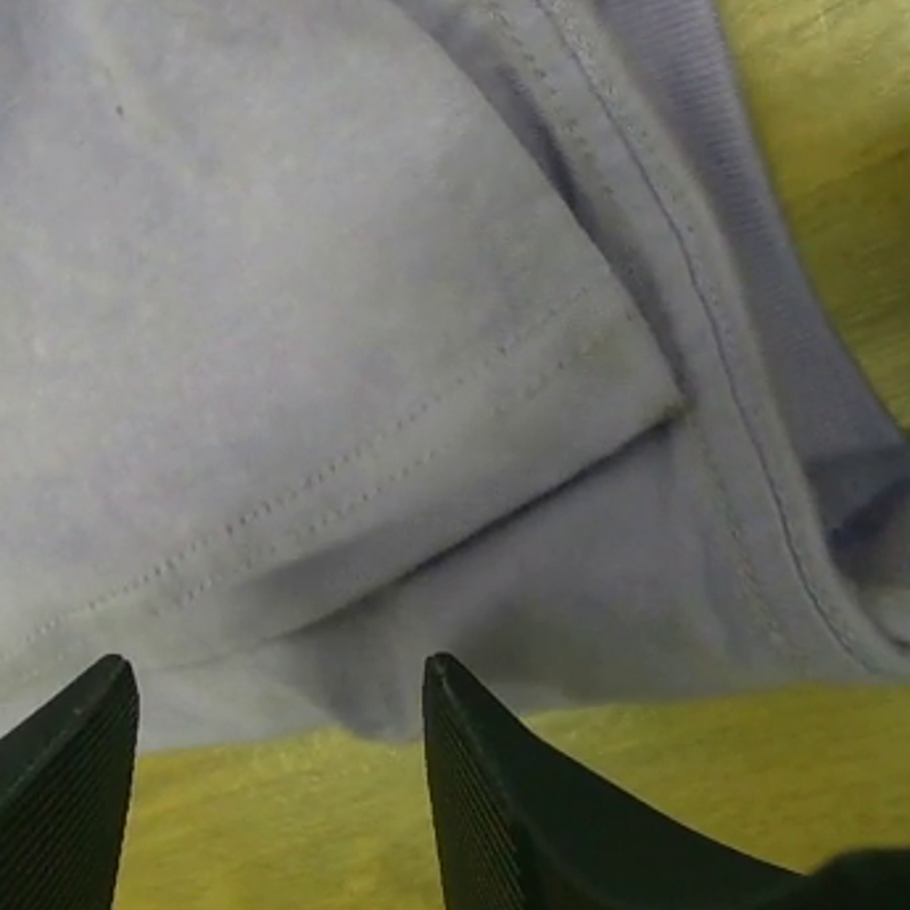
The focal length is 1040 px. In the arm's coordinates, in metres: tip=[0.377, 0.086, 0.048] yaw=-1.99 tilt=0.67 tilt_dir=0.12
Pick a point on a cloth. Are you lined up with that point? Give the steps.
Cloth: pixel (265, 302)
Going straight down, the gripper lands at: (328, 628)
Error right in the picture ≈ -0.009 m
Error up in the picture ≈ 0.052 m
Picture right, in the arm's axes = (cos(yaw), sin(yaw)) = (cos(-1.99), sin(-1.99)) = (-0.407, -0.913)
Picture up, in the arm's axes = (-sin(yaw), cos(yaw)) = (0.913, -0.407)
Move = error right · picture right + error up · picture up = -0.009 · (-0.407, -0.913) + 0.052 · (0.913, -0.407) = (0.051, -0.013) m
Target = tip + move = (0.377, 0.086) + (0.051, -0.013) = (0.428, 0.073) m
Distance to move = √(0.051² + (-0.013)²) = 0.053 m
Lined up (within 0.02 m)? 0.053 ≥ 0.02, so no
